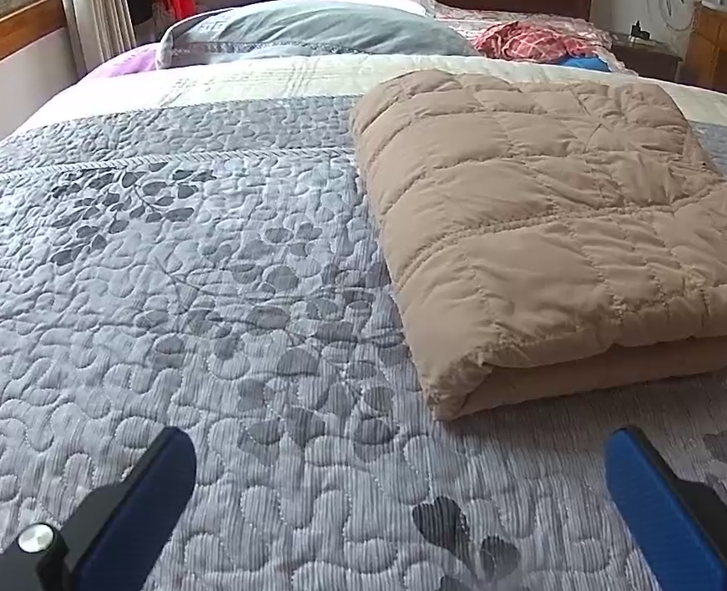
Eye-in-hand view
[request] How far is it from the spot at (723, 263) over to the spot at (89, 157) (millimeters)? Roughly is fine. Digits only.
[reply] 608
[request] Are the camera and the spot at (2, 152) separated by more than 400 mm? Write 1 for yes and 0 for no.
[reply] 1
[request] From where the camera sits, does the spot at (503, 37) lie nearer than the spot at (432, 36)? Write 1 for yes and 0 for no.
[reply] 0
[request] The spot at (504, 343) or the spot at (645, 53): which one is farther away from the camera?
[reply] spot at (645, 53)
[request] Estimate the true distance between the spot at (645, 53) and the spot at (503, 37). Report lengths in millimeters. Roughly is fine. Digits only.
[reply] 1260
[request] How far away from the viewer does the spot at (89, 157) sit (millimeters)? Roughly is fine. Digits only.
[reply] 522
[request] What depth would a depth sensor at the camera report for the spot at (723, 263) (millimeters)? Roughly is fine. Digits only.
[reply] 233
